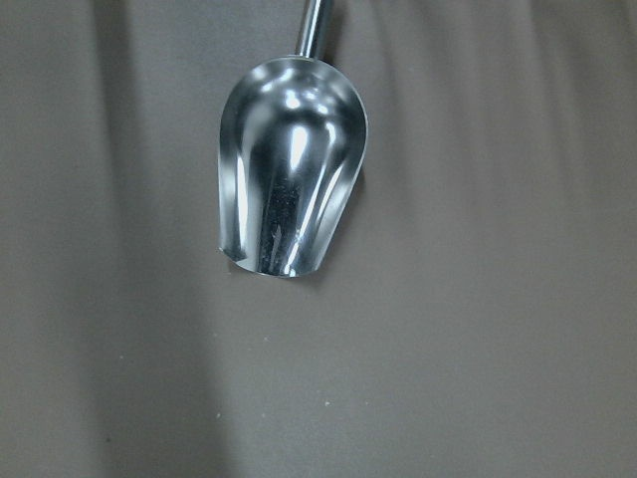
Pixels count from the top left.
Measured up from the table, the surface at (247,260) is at 0.02 metres.
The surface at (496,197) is 0.00 metres above the table.
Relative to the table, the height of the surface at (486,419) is 0.00 metres.
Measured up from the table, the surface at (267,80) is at 0.04 metres.
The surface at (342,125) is 0.04 metres above the table.
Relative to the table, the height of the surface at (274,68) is 0.05 metres.
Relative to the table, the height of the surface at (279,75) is 0.04 metres.
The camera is 0.34 metres above the table.
